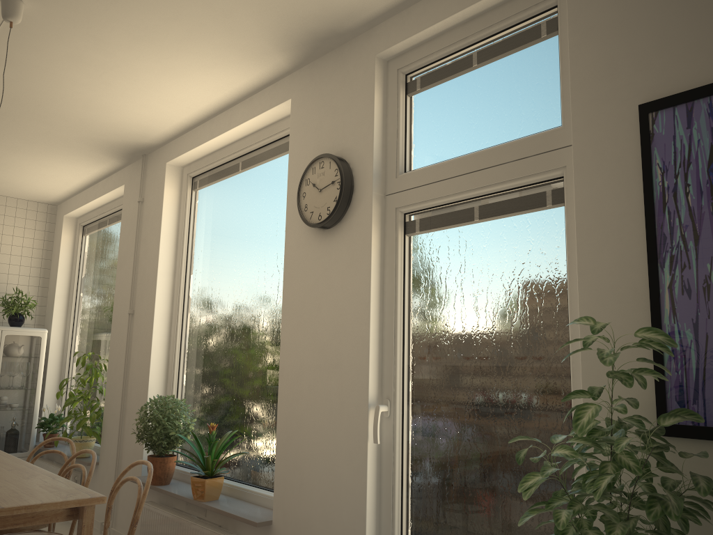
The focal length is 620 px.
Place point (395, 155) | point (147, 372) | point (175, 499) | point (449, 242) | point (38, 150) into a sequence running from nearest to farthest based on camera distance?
1. point (449, 242)
2. point (395, 155)
3. point (175, 499)
4. point (147, 372)
5. point (38, 150)

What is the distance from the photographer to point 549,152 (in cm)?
226

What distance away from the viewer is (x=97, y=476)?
4.74 meters

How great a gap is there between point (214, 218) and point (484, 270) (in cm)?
239

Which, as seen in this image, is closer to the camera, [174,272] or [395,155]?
[395,155]

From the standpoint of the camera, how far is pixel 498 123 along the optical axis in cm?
249

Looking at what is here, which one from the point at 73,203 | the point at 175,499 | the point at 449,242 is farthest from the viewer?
the point at 73,203

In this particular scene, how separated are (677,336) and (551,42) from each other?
4.00ft

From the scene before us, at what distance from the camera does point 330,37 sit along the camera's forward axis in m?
3.08

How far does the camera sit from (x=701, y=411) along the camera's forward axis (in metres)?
1.68

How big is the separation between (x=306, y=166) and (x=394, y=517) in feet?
5.76

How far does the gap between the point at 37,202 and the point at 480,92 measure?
5344 mm

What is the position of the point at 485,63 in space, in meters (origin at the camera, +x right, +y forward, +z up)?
(0.54, 2.58, 0.83)

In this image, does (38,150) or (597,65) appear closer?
(597,65)

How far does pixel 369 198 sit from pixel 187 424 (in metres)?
2.10

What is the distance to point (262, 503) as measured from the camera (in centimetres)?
336

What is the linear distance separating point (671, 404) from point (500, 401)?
679 mm

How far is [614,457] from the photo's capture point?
1.48 metres

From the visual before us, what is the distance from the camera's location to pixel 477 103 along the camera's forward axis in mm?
2589

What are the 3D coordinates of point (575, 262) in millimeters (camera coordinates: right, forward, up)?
(753, 2122, 2)

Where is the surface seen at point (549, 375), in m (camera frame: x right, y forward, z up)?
(0.68, 2.18, -0.40)

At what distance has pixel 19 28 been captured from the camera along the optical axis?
10.1ft

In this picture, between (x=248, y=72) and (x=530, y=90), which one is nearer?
(x=530, y=90)
